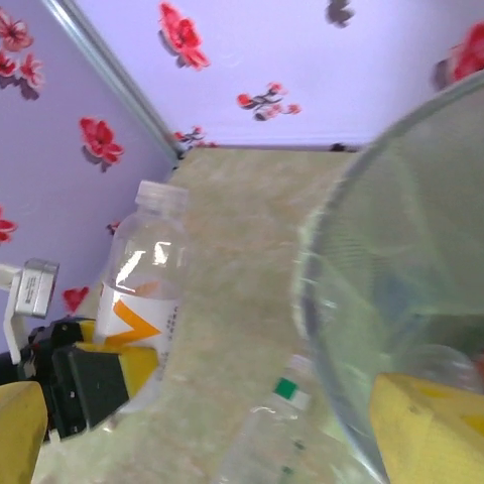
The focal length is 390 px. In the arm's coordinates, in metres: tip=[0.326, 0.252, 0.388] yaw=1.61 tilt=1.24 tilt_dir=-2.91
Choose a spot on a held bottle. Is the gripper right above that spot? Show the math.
Held bottle: at (141, 292)
Where the gripper would land: below the image
Offset right in the image: about -0.116 m
Offset up in the image: about 0.143 m
Image right, in the arm's axes = (cos(yaw), sin(yaw)) = (cos(1.61), sin(1.61)) = (-0.039, 0.999)
Image up, in the arm's axes = (-sin(yaw), cos(yaw)) = (-0.999, -0.039)
Move = offset right * image right + offset up * image up = -0.116 * (-0.039, 0.999) + 0.143 * (-0.999, -0.039) = (-0.138, -0.121) m
New position = tip + move = (0.326, 0.252) + (-0.138, -0.121) = (0.188, 0.131) m
Distance to move = sqrt((-0.138)^2 + (-0.121)^2) = 0.184 m
Lined up (within 0.02 m)? 0.184 >= 0.02, so no
